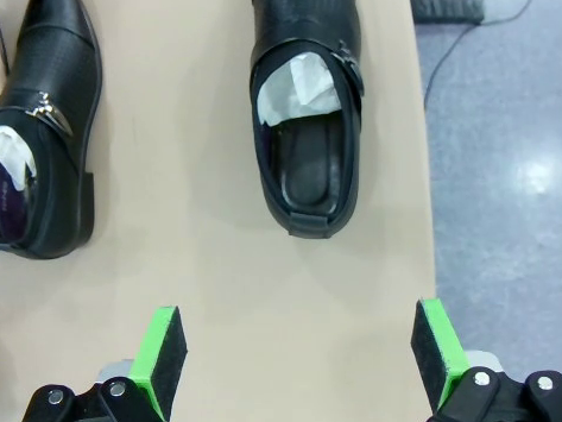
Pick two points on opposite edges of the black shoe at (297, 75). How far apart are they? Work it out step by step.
Real span: about 7.2 cm
Edges: (252, 75), (359, 75)
Apparent span = 359 - 252 = 107 px
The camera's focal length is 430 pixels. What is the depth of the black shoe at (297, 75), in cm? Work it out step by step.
Distance = focal length * real span / apparent span = 430 * 7.2 / 107 = 28.9 cm
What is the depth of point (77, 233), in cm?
35.5
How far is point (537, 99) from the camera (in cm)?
117.5
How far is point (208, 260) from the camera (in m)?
0.38
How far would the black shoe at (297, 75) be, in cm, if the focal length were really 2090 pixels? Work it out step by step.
Distance = focal length * real span / apparent span = 2090 * 7.2 / 107 = 140.6 cm
